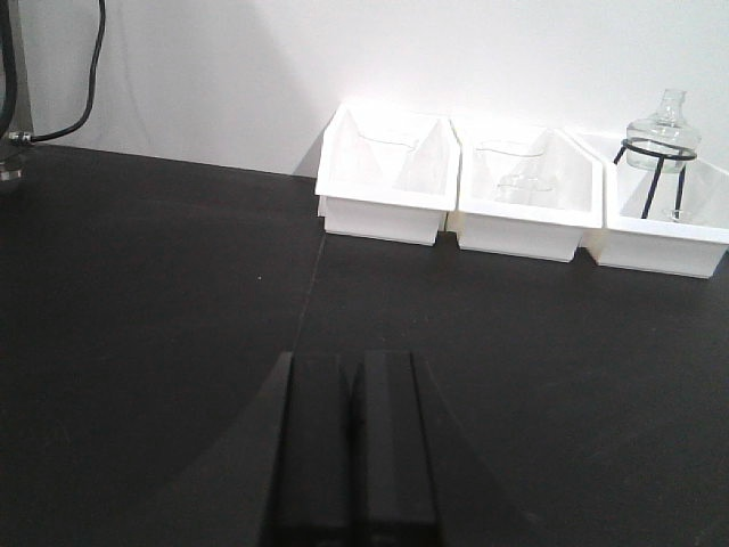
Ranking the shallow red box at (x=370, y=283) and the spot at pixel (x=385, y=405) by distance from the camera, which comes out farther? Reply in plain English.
I can't tell, because I don't see any shallow red box.
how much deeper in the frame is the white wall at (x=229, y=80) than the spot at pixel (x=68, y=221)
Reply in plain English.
Behind the spot at pixel (x=68, y=221), at a greater camera distance, sits the white wall at (x=229, y=80), by 18.5 centimeters.
